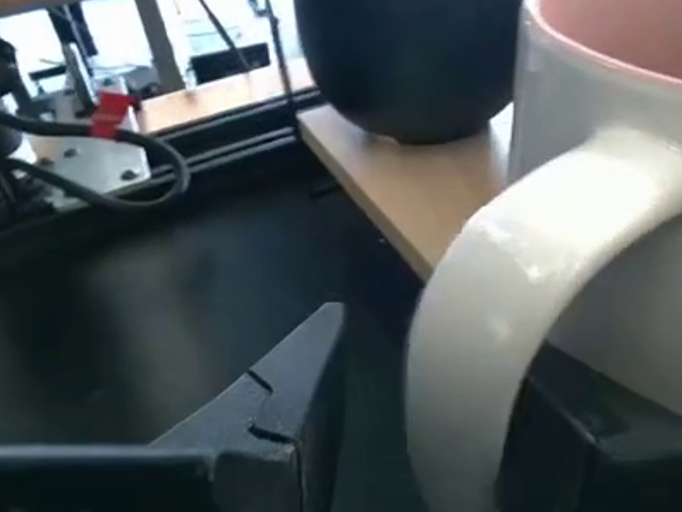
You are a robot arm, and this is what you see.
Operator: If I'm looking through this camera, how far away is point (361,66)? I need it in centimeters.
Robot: Close to 20 cm.
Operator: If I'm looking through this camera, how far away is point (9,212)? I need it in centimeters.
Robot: Its depth is about 29 cm.
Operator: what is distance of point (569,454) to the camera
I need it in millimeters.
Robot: It's roughly 65 mm from the lens.
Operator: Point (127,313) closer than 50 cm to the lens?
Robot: Yes.
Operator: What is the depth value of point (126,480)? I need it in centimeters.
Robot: 3 cm or so.
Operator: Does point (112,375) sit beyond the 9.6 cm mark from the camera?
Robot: Yes.
